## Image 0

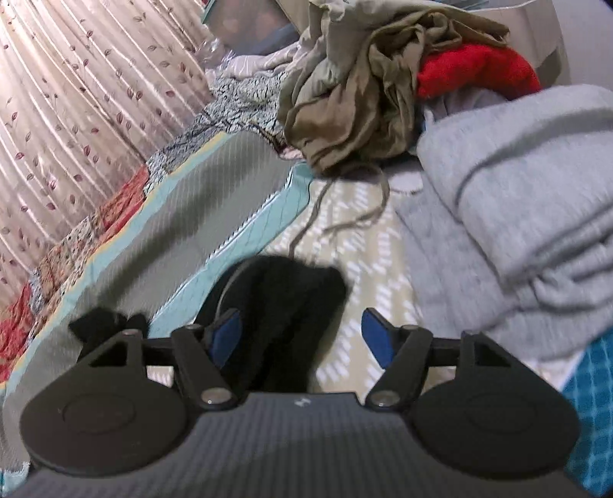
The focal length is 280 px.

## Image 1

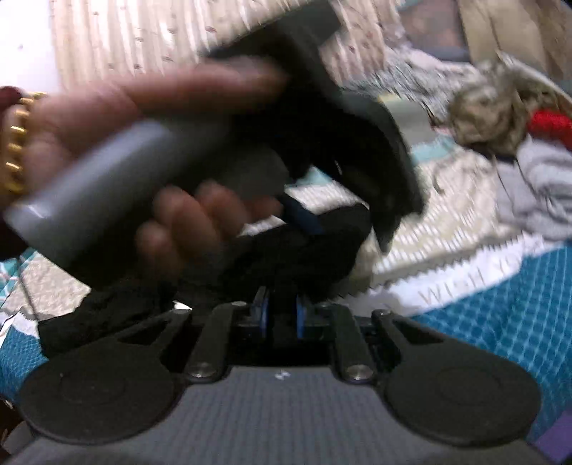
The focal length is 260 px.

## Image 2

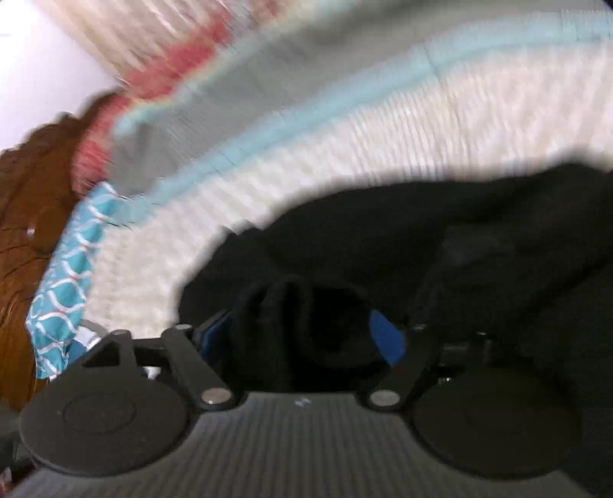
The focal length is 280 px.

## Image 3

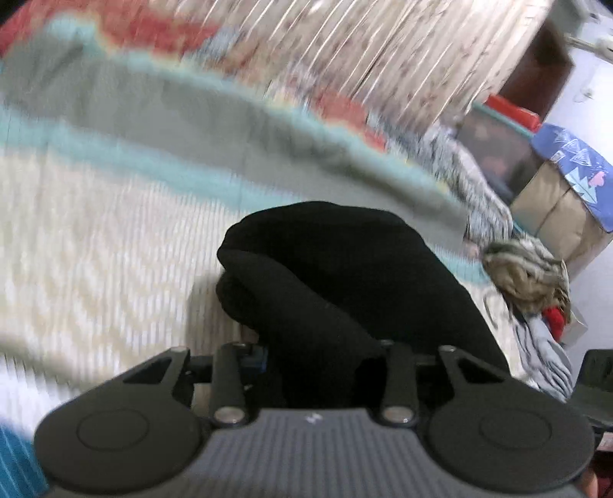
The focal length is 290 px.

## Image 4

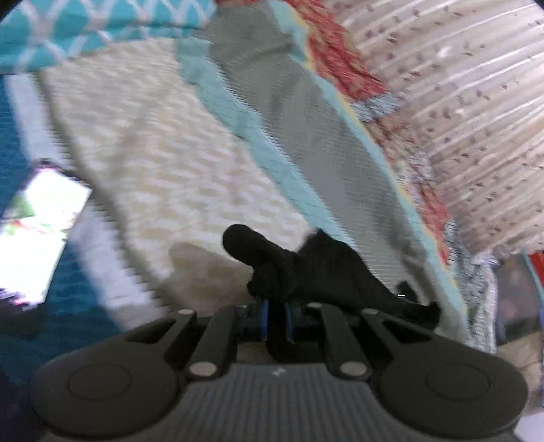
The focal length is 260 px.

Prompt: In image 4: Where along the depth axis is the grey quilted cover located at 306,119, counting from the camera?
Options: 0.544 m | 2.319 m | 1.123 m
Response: 0.544 m

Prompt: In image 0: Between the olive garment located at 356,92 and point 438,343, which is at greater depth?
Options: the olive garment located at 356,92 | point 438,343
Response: the olive garment located at 356,92

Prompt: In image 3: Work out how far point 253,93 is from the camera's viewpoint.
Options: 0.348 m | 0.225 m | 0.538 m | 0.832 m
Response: 0.538 m

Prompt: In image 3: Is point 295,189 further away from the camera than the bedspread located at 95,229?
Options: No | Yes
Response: Yes

